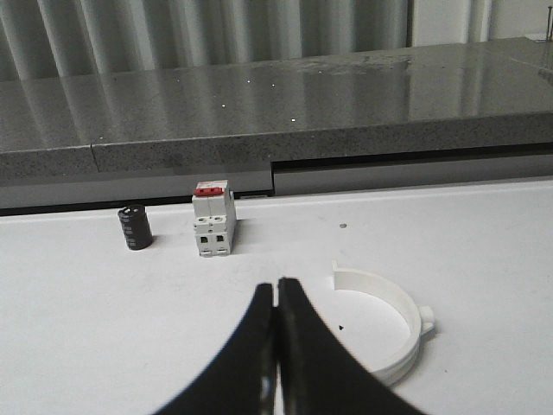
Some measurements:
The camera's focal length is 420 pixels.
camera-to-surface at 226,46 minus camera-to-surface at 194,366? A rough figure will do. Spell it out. Six hundred seventy-nine millimetres
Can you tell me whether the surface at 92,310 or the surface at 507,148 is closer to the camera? The surface at 92,310
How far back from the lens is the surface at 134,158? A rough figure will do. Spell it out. Five hundred fifty-three millimetres
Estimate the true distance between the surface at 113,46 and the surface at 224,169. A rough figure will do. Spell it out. Six hundred twenty-four millimetres
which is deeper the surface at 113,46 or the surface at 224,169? The surface at 113,46
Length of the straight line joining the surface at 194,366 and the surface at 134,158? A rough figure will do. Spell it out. Three hundred seven millimetres
